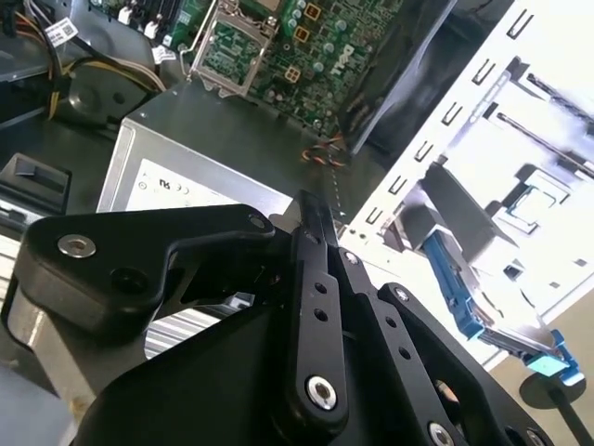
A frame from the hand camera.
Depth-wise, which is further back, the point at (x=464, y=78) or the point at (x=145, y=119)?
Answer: The point at (x=145, y=119).
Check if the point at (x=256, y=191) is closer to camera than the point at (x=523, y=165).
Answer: Yes.
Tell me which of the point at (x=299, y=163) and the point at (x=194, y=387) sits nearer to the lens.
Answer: The point at (x=194, y=387).
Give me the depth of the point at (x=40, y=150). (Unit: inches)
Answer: Roughly 11.1 in.
